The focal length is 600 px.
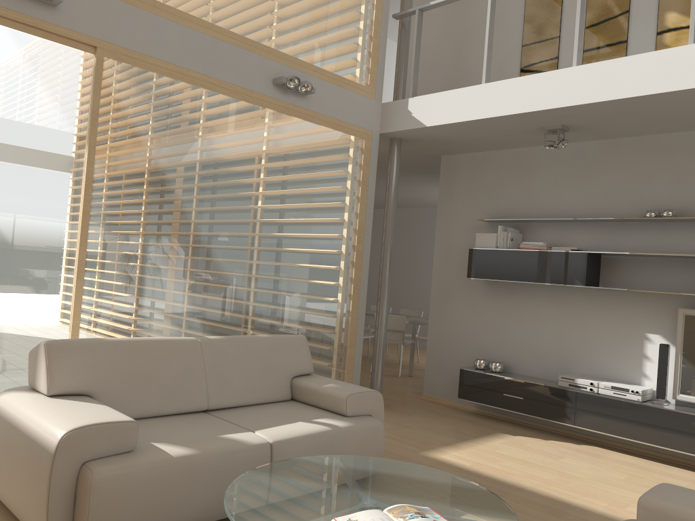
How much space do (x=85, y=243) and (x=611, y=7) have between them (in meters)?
4.92

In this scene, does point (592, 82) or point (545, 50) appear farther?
point (545, 50)

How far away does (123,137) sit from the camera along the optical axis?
4078 millimetres

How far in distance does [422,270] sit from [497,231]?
5416mm

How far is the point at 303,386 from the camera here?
3.95 meters

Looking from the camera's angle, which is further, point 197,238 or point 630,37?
point 630,37

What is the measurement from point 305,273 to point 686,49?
130 inches

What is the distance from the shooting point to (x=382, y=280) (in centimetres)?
599

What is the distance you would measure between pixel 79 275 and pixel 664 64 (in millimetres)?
4154

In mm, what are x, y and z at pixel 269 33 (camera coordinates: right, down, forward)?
(-634, -1852, 4909)

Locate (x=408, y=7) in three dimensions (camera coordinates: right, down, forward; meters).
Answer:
(0.61, -2.54, 6.05)

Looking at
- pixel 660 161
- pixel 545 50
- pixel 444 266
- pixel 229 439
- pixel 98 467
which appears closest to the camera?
pixel 98 467

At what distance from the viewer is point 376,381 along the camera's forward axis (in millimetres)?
5960

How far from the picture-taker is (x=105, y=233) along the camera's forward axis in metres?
4.02

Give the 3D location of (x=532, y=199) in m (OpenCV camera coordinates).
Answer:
(1.81, -0.60, 5.91)

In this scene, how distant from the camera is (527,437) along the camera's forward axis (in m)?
5.25

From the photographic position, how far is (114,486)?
2.51 meters

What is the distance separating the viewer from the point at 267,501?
7.86ft

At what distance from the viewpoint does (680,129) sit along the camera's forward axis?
4.95 metres

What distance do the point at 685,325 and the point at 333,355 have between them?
295 cm

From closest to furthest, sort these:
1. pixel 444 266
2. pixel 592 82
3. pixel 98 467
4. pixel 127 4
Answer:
pixel 98 467 < pixel 127 4 < pixel 592 82 < pixel 444 266

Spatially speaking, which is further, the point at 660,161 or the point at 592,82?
the point at 660,161

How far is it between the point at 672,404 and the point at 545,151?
253cm
